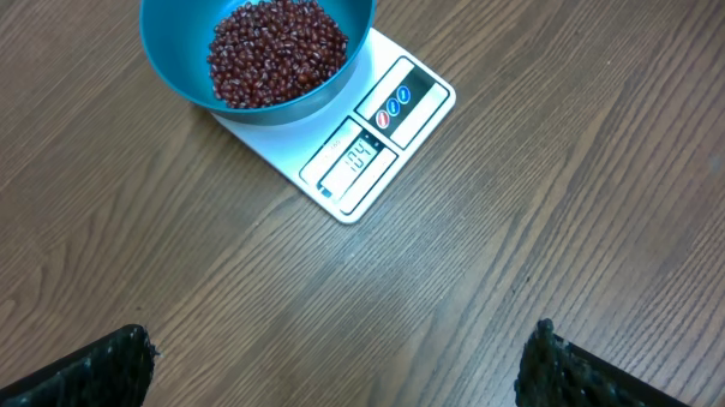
Input: What is the projected distance from the fingertips to the blue bowl at <181, 16> along the approach direction?
[1] 27cm [2] 13cm
Output: [1]
Input: Can you confirm the jaws are lined up with the scale at <339, 150> to within 5cm?
[1] Yes [2] No
Output: [1]
Input: I need to point straight at the blue bowl at <181, 16>. How much left/right, how much up/down?
[1] left: 13cm; up: 8cm [2] right: 13cm; up: 8cm [3] left: 13cm; down: 8cm [4] right: 13cm; down: 8cm
Output: [1]
